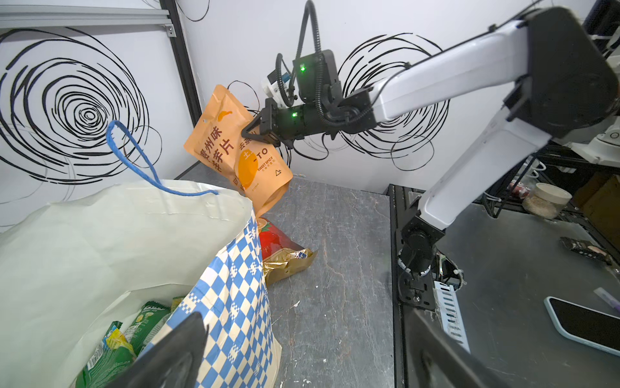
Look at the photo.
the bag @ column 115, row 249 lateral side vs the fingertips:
left
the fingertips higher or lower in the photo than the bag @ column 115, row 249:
lower
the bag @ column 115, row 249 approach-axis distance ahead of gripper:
190 millimeters
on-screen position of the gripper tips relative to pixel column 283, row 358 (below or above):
above
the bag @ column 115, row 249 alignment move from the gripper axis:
left by 276 millimeters, down by 115 millimeters
